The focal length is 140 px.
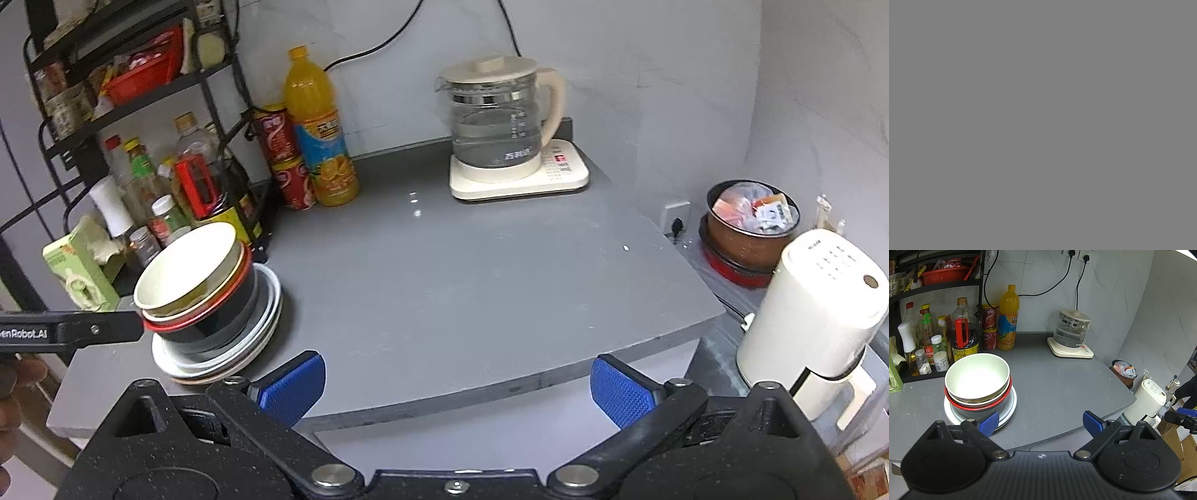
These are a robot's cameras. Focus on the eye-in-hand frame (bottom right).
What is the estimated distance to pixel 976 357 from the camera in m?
0.332

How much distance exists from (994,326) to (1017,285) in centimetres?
20.4

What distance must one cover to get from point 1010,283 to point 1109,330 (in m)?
0.755

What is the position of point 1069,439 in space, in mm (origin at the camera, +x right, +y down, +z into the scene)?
(92, 208, 446)

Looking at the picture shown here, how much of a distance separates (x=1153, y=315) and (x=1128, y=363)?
18.10 inches

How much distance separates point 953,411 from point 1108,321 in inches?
38.86

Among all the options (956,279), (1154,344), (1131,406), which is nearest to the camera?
(956,279)

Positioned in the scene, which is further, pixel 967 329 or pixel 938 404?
pixel 967 329

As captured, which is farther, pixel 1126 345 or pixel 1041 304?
pixel 1126 345

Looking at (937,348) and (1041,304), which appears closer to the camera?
(937,348)

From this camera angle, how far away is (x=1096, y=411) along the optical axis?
44.0 centimetres

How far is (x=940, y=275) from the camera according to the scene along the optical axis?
24.5 centimetres

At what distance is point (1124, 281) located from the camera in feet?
2.143

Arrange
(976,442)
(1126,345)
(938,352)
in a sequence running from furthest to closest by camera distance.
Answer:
(1126,345)
(938,352)
(976,442)

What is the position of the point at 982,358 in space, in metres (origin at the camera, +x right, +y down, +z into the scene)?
(-0.148, -0.050, 0.335)

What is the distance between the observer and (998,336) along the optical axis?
0.566 meters

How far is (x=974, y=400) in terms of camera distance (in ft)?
0.798

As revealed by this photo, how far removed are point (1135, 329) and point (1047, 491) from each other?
127.2cm

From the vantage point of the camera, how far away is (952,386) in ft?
0.905

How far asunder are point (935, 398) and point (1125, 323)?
125.0 cm

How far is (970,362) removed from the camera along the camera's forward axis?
0.328 metres

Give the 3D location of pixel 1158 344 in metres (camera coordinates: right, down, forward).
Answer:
(0.874, -0.254, 0.780)

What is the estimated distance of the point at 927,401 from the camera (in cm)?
33.4
